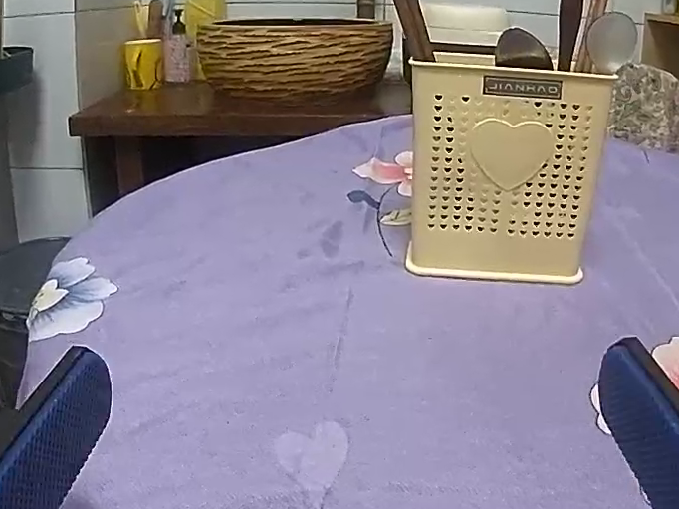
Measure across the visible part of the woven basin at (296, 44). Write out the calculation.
Physical size: about 14.7 cm
Opposite edges: (294, 19), (295, 103)
Apparent size = sqrt((295 - 294)^2 + (103 - 19)^2) = 84 px
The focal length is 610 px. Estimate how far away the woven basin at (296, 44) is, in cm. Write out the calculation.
Depth = focal length * physical size / apparent size = 610 * 14.7 / 84 = 106.8 cm
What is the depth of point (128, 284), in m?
0.409
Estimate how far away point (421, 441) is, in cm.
27.0
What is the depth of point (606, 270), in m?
0.448
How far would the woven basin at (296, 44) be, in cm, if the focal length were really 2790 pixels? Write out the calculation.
Depth = focal length * physical size / apparent size = 2790 * 14.7 / 84 = 488.2 cm
